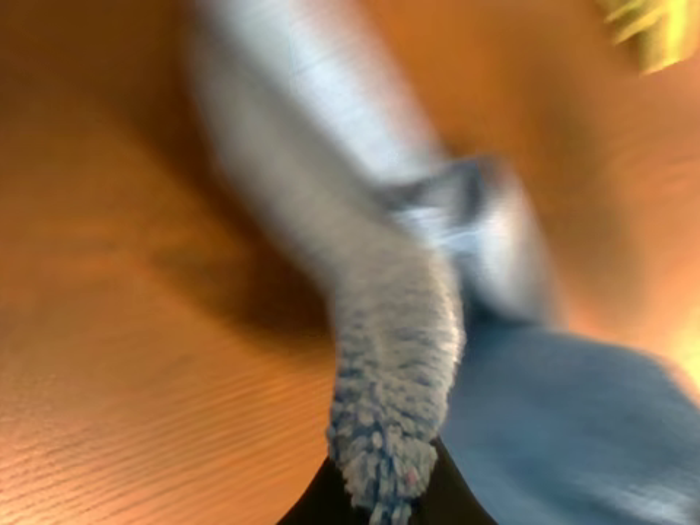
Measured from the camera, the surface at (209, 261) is 0.202m away.
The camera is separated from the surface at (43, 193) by 0.165m.
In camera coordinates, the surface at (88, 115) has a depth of 0.172m.
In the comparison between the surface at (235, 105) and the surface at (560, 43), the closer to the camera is the surface at (235, 105).
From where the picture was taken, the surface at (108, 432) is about 0.182m away.
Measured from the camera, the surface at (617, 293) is 0.478m away.
